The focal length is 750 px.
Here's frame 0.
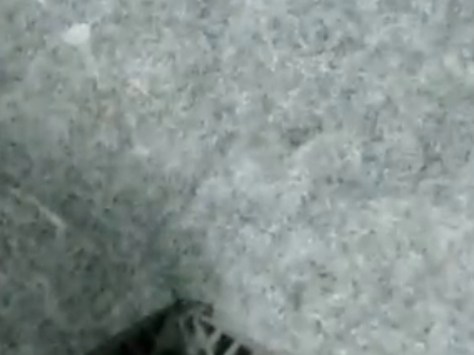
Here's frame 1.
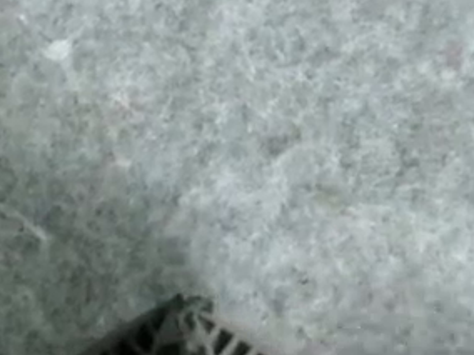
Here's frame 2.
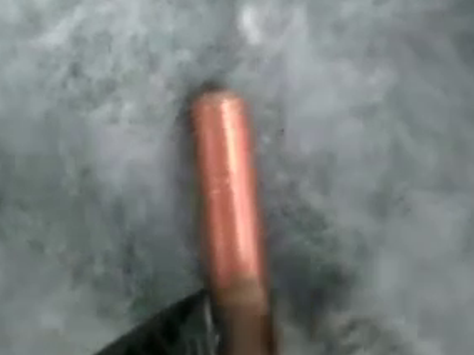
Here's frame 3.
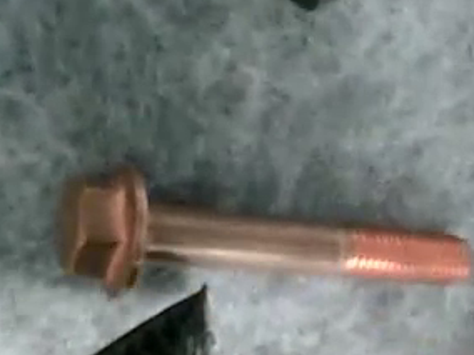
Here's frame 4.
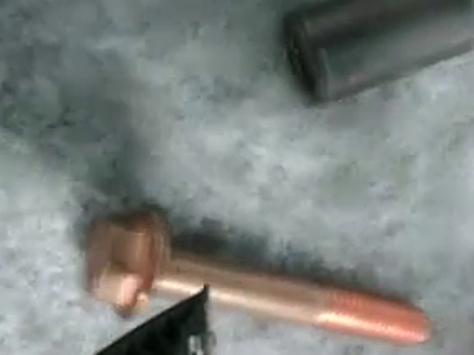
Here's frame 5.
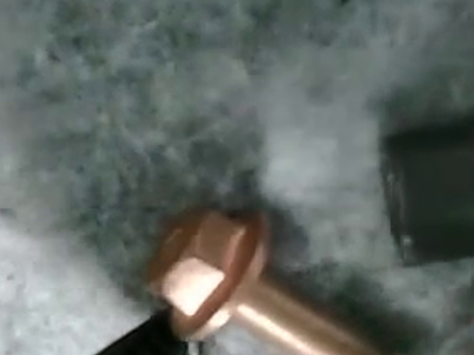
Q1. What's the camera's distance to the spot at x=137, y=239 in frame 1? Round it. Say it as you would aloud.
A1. Five inches

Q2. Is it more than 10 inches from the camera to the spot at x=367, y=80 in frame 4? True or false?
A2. False

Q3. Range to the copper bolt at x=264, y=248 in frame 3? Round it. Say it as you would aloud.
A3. Five inches

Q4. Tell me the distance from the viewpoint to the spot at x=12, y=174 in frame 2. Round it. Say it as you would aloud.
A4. Four inches

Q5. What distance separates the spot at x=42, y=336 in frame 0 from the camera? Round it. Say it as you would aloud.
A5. Five inches

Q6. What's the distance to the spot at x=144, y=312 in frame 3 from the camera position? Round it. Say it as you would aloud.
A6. Five inches

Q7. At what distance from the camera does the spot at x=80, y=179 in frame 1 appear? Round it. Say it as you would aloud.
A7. Five inches

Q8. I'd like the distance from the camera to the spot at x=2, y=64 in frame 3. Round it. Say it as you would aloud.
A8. Four inches

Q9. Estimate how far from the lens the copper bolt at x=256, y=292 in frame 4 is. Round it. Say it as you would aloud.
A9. Six inches

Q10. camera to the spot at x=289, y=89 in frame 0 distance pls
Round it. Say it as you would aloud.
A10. Five inches

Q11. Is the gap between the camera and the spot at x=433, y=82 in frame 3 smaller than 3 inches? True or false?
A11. False

